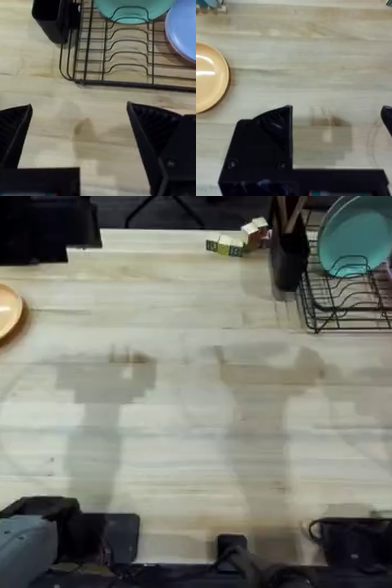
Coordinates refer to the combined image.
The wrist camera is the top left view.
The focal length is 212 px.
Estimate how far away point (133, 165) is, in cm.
44.3
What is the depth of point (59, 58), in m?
0.510
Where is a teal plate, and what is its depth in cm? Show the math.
Pixel: (134, 1)
Edge pixels: (95, 6), (170, 6)
Size in pixels = 170 - 95 = 75 px
True size ≈ 16.4 cm
Distance from the camera = focal length * true size / size in pixels = 212 * 16.4 / 75 = 46.4 cm
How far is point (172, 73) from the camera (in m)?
0.480
